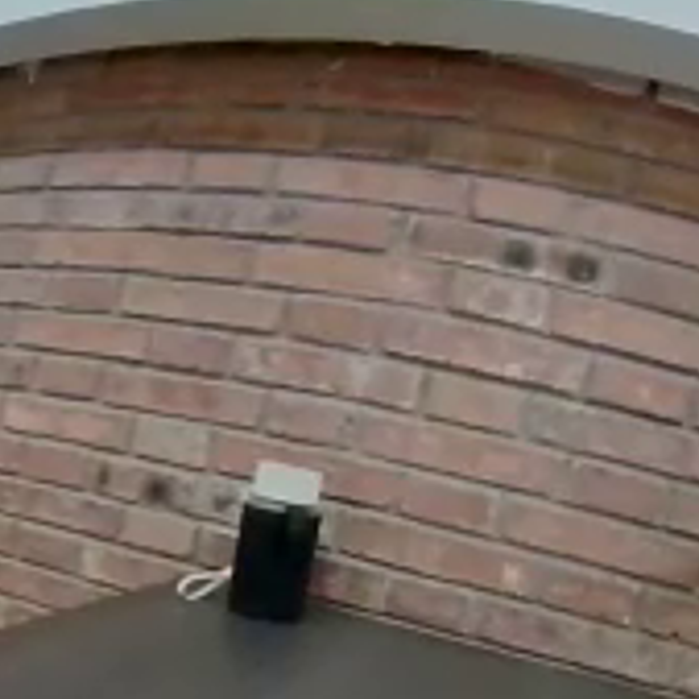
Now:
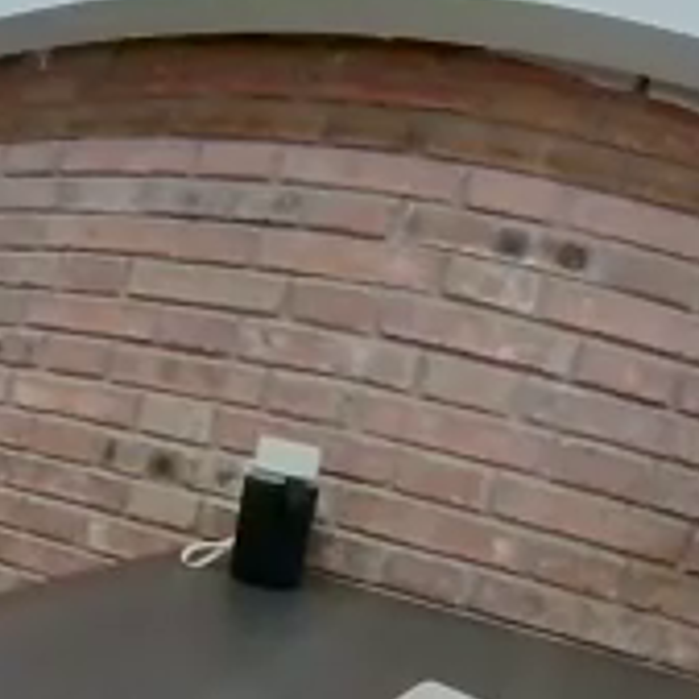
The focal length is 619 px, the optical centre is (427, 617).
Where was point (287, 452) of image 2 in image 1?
[287, 478]
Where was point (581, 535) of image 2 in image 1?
[593, 559]
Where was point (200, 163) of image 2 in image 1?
[193, 176]
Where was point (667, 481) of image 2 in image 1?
[684, 502]
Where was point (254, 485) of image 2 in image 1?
[253, 514]
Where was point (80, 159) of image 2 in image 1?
[70, 173]
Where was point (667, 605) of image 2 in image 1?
[685, 631]
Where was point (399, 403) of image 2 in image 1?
[402, 423]
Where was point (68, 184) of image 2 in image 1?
[58, 199]
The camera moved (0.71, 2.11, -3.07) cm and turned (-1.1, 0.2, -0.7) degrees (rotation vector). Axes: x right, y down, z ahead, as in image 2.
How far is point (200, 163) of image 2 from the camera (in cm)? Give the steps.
Match in image 1: (193, 176)
Lens distortion: too large to triangulate
Depth ≈ 69.0 cm
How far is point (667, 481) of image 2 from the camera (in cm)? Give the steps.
Match in image 1: (684, 502)
Lens distortion: too large to triangulate
Depth ≈ 69.2 cm
